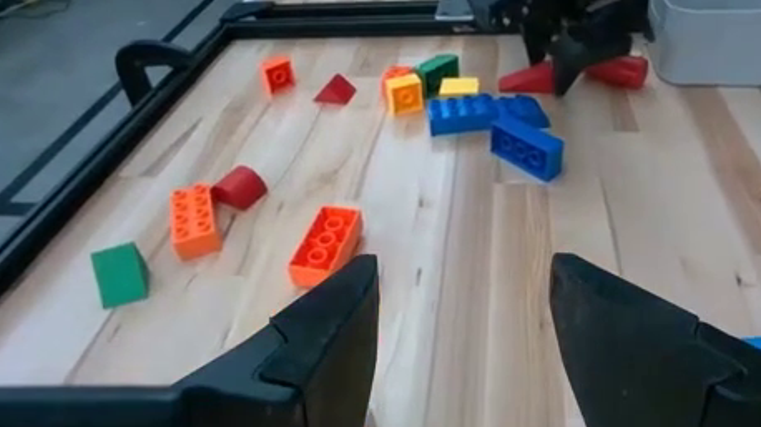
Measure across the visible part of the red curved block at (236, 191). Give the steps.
Physical size ~ 3.6 cm
Edges: (224, 203), (256, 174)
Size in pixels = sqrt((256 - 224)**2 + (203 - 174)**2) = 43 px
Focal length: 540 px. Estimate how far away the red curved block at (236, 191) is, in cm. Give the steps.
Depth = focal length * physical size / size in pixels = 540 * 3.6 / 43 = 45.2 cm
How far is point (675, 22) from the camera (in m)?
0.511
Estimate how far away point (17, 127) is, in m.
2.439
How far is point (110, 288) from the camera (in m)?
0.380
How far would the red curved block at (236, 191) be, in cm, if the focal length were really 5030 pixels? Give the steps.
Depth = focal length * physical size / size in pixels = 5030 * 3.6 / 43 = 421.1 cm
